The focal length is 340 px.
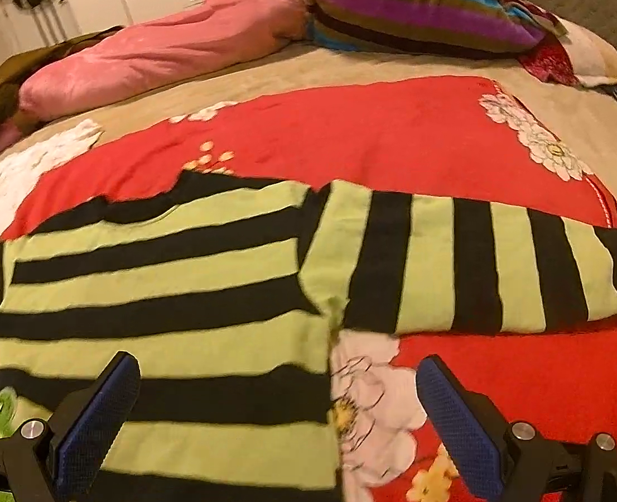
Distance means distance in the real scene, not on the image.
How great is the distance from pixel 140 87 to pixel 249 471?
2.746 ft

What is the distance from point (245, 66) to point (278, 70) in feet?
0.35

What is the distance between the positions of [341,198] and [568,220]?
0.25m

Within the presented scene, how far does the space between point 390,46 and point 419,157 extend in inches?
17.01

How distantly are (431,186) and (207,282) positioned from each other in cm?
25.3

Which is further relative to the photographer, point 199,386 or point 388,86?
point 388,86

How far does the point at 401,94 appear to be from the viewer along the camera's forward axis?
19.52 inches

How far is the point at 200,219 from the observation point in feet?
1.17

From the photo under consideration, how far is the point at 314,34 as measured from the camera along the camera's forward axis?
737 millimetres

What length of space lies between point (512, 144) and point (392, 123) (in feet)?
0.56

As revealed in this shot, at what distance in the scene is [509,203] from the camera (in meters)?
0.32

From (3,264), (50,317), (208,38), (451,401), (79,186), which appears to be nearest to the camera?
(451,401)

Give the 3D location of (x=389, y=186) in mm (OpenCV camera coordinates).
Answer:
(88, -70, 359)

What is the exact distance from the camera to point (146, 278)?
0.32 m

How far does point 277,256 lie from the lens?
11.96 inches

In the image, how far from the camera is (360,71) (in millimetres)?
614

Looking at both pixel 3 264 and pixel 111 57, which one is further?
pixel 111 57

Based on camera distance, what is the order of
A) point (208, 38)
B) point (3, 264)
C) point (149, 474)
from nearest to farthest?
point (149, 474)
point (3, 264)
point (208, 38)

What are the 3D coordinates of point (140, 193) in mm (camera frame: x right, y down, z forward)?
(-221, -78, 410)

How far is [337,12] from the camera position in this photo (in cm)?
60.3

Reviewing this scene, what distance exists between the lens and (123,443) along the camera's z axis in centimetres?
20.7

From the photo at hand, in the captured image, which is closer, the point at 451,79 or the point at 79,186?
the point at 79,186

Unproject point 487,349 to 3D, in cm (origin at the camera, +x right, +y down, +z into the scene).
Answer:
(13.7, 7.3, 22.6)
